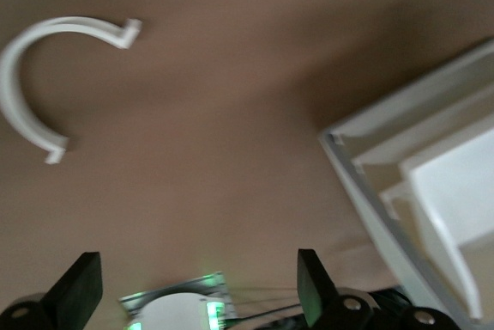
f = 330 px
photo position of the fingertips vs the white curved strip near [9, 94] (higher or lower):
Lower.
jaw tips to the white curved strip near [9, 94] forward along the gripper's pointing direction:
19 centimeters.
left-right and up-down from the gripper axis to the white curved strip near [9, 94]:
21 centimeters to the left, then 8 centimeters up.
